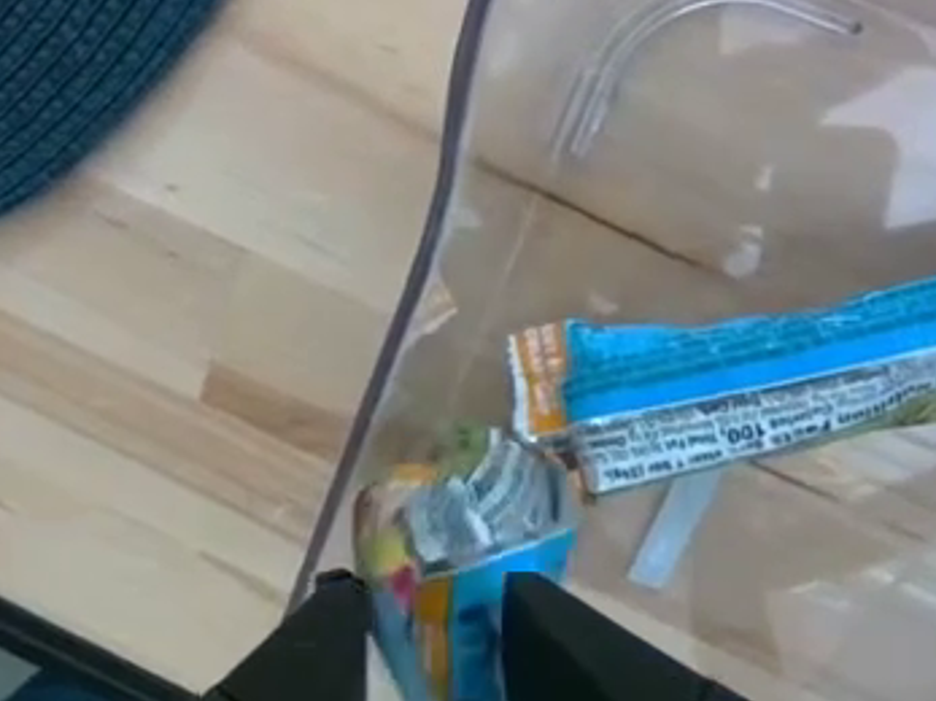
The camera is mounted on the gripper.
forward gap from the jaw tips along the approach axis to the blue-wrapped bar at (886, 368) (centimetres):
5.7
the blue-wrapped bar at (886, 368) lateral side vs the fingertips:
right
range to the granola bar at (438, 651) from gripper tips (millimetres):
6
